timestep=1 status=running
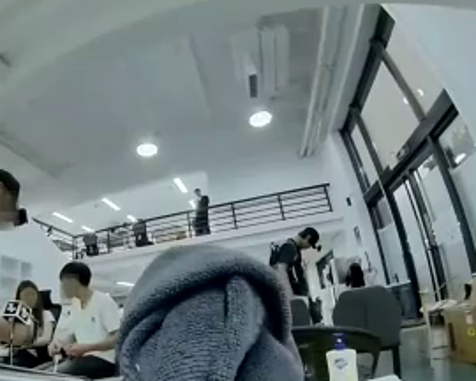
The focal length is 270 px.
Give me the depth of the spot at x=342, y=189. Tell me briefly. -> 6.31 m from the camera.
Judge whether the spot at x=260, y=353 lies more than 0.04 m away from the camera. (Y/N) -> Y
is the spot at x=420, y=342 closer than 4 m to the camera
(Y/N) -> Y
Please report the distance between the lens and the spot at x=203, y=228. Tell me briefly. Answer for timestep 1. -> Close to 6.49 m.
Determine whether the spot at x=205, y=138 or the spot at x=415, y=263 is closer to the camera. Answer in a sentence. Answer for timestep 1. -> The spot at x=415, y=263 is closer to the camera.
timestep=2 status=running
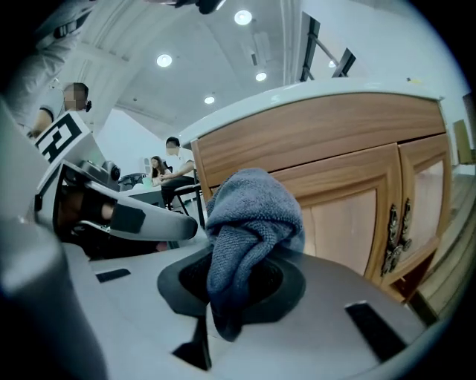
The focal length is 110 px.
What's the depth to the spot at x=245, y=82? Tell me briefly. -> 4.14 m, roughly.
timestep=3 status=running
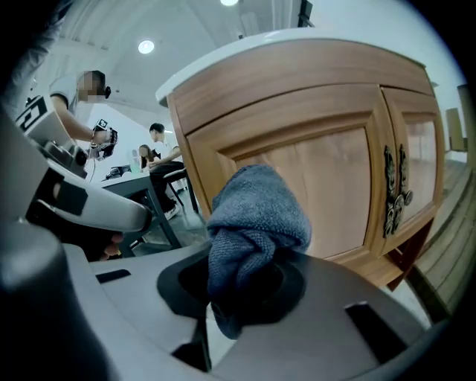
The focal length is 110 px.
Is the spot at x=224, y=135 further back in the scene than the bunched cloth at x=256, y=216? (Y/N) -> Y
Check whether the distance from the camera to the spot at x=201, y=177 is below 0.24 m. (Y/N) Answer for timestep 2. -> Y
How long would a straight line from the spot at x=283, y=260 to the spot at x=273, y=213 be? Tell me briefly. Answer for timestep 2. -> 0.03 m
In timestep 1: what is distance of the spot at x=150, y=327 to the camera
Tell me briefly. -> Close to 0.08 m.
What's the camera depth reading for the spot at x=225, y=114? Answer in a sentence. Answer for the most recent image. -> The depth is 0.11 m.
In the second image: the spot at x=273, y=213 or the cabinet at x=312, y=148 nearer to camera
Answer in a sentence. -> I'd say the spot at x=273, y=213.
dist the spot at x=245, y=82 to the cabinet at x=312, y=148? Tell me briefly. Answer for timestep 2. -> Estimated: 6.33 m.
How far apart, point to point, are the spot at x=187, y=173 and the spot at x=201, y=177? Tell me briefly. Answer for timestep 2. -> Around 1.32 m, point to point.
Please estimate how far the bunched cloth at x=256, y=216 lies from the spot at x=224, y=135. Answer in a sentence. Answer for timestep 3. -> My estimate is 0.10 m.
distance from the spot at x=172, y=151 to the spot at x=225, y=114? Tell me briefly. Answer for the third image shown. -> 1.42 m
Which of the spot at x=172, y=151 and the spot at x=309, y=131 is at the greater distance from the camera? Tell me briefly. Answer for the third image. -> The spot at x=172, y=151.
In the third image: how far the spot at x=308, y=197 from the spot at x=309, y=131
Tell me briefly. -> About 0.08 m.
